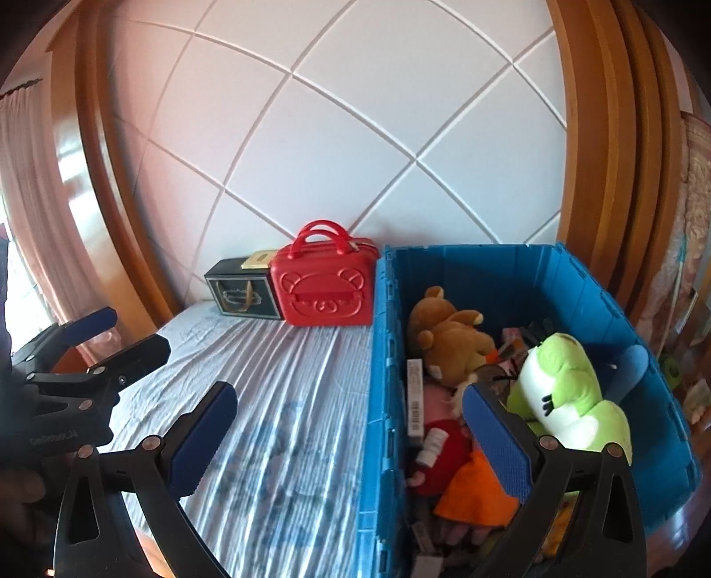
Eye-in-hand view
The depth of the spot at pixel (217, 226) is 0.855 m.
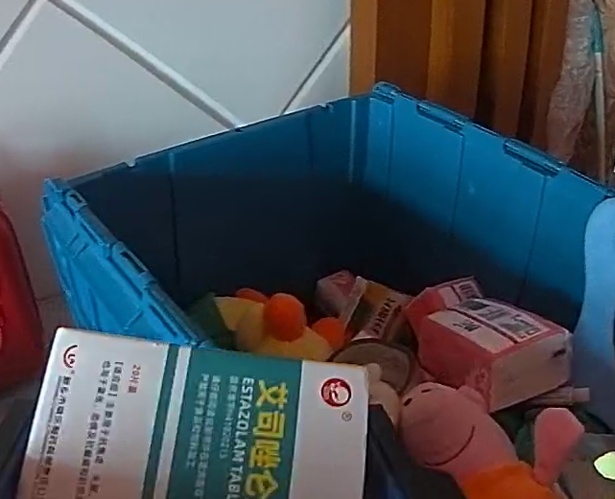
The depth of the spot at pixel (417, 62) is 0.885 m.
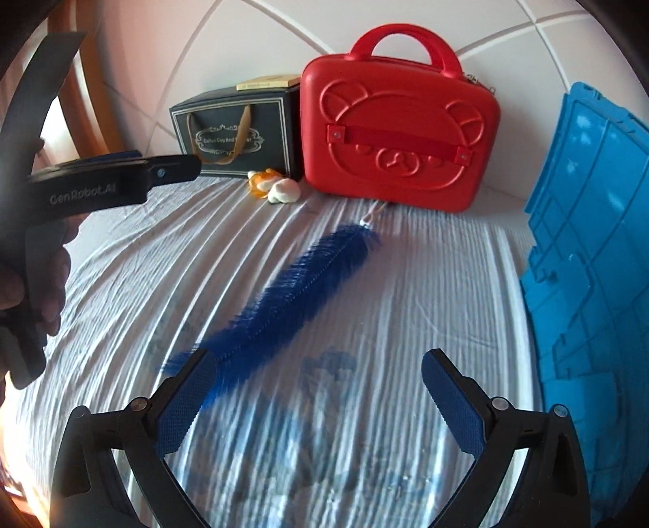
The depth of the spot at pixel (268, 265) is 0.327 m.
